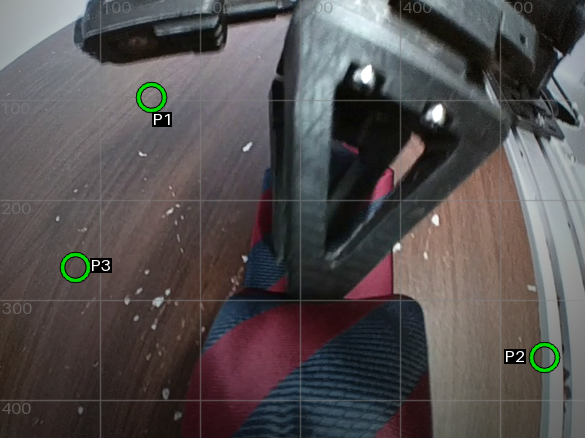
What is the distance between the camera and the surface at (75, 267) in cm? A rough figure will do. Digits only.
13
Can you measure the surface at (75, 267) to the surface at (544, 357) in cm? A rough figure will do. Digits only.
24
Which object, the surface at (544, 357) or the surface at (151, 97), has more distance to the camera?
surface at (151, 97)
